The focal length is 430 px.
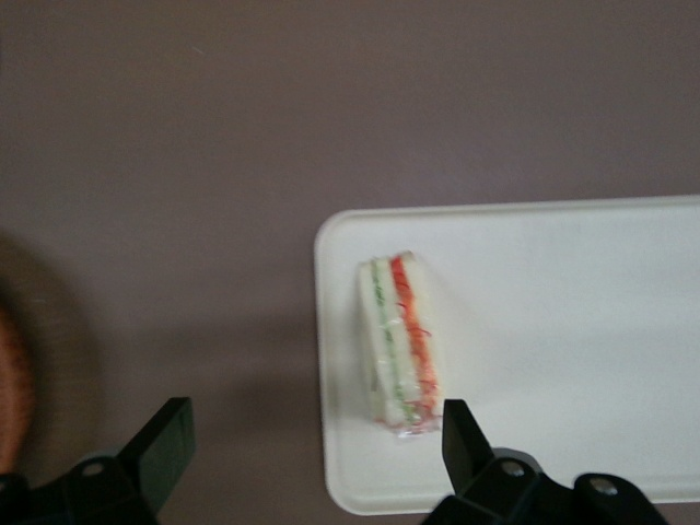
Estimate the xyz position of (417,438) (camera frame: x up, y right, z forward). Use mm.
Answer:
(-150, 57, 375)

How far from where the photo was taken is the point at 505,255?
37.1 centimetres

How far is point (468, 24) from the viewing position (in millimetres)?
368

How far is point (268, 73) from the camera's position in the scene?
1.213 ft

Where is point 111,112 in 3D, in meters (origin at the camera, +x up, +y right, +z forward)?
(0.137, -0.213, 0.371)

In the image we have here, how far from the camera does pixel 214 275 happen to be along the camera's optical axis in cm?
37.4

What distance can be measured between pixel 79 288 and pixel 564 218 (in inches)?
17.03

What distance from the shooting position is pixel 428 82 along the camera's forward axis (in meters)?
0.369

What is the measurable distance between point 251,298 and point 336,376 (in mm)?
102

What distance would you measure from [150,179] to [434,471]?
1.183ft

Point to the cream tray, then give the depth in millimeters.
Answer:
[569, 328], 372 millimeters

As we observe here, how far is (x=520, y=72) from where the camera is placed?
36.9 cm

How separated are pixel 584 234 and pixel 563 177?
53 millimetres

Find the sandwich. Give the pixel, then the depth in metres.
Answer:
(403,339), 0.311 metres

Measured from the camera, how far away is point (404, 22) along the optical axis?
368 mm

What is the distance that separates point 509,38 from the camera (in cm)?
36.8
